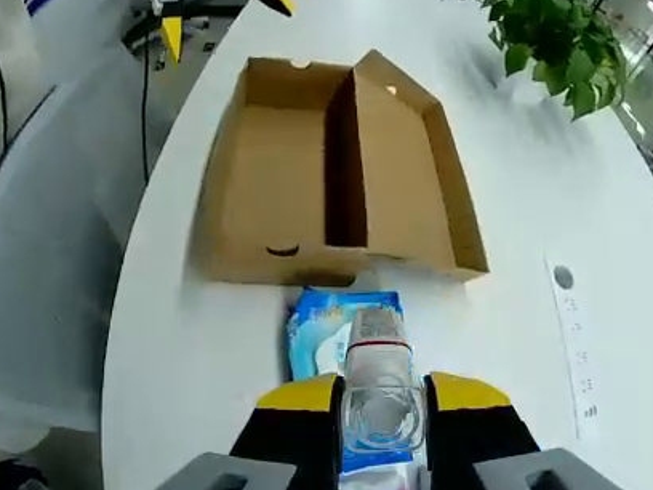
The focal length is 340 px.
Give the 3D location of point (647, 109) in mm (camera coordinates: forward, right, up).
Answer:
(2631, 4131, 1779)

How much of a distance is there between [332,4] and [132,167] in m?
0.679

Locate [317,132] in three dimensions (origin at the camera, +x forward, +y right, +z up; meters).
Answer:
(0.476, -0.016, 0.164)

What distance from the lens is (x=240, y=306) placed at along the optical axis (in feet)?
1.143

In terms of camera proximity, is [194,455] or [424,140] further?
[424,140]

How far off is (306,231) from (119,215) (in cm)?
25.7

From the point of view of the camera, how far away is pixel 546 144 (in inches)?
22.15

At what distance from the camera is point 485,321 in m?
0.370

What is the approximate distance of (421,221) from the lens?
1.229 ft

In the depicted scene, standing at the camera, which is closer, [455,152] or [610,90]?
[455,152]

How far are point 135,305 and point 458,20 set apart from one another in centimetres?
108.6

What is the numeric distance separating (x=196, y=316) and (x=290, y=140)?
0.271 m

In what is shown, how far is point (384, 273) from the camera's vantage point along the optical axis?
387 mm

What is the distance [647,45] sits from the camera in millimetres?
3022

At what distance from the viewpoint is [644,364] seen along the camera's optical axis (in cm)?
34.8

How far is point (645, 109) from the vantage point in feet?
8.609

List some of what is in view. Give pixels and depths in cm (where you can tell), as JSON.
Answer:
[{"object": "soft blue packet", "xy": [327, 330], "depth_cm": 31.0}, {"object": "clear plastic bottle", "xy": [380, 378]}, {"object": "box", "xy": [271, 178], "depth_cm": 42.8}, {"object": "narrow strip", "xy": [575, 330], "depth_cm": 37.2}]

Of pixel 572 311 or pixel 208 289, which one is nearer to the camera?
pixel 208 289
